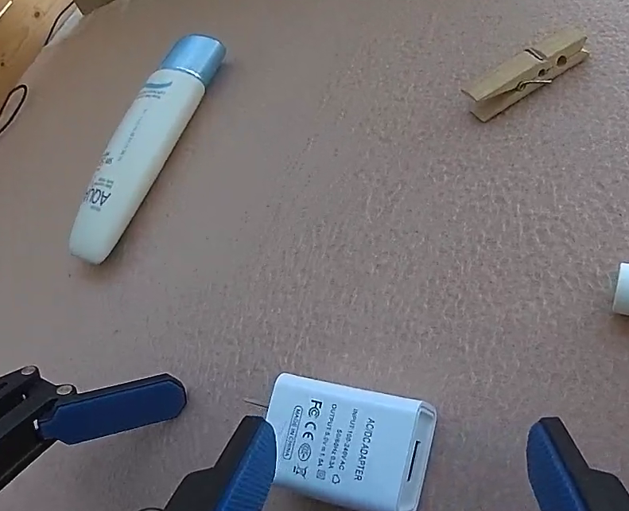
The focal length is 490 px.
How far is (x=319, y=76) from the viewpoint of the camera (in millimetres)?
240

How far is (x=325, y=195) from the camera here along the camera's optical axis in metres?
0.201

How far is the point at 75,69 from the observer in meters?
0.442

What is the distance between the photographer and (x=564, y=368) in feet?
0.423

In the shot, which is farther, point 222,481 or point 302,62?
point 302,62

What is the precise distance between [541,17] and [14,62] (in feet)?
2.149

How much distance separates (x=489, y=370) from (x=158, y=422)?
13.6 cm

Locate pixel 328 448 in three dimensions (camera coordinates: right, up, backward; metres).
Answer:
(0.003, -0.054, -0.131)

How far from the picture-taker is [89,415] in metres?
0.165

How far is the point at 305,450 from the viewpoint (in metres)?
0.133

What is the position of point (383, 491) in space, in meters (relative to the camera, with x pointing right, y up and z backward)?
(0.017, -0.063, -0.120)

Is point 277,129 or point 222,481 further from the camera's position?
point 277,129

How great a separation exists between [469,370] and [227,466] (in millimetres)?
84

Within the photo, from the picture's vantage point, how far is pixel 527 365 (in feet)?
0.443

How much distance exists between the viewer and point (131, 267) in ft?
0.798

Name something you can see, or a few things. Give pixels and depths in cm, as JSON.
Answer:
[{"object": "table", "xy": [397, 224], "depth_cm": 17.9}]

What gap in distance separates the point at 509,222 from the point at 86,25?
57.2 centimetres

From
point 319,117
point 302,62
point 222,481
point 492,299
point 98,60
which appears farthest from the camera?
point 98,60
